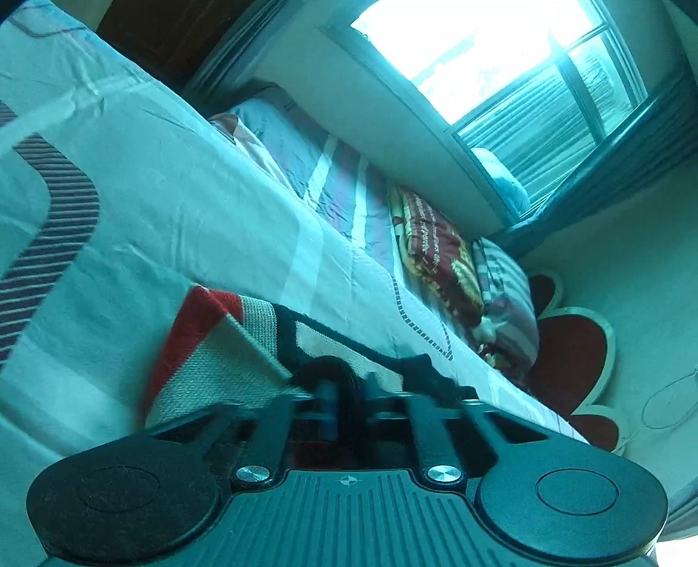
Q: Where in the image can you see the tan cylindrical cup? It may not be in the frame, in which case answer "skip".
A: skip
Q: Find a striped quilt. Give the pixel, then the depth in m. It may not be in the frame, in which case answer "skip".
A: (x=336, y=179), 1.15 meters
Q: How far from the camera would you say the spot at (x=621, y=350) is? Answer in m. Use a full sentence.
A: Looking through the camera, the spot at (x=621, y=350) is about 1.25 meters away.
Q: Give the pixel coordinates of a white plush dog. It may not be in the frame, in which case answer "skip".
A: skip
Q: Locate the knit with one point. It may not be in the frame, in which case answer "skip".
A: (x=227, y=349)
